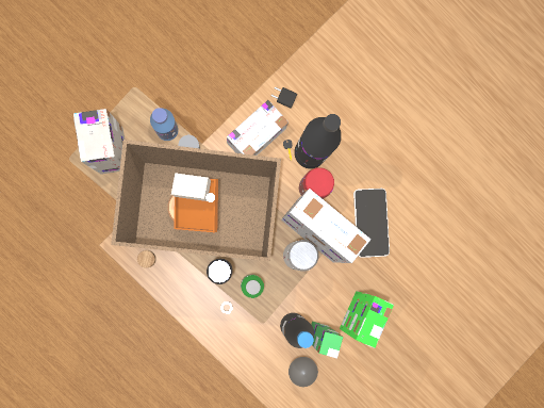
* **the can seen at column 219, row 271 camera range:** 115.9 centimeters.
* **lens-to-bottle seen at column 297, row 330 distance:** 111.0 centimeters.
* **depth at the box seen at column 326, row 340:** 110.7 centimeters.
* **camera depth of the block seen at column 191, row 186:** 118.3 centimeters.
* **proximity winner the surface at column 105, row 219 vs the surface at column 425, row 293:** The surface at column 425, row 293.
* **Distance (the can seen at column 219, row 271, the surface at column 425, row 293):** 50.1 centimeters.
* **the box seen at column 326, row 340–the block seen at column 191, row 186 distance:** 41.8 centimeters.
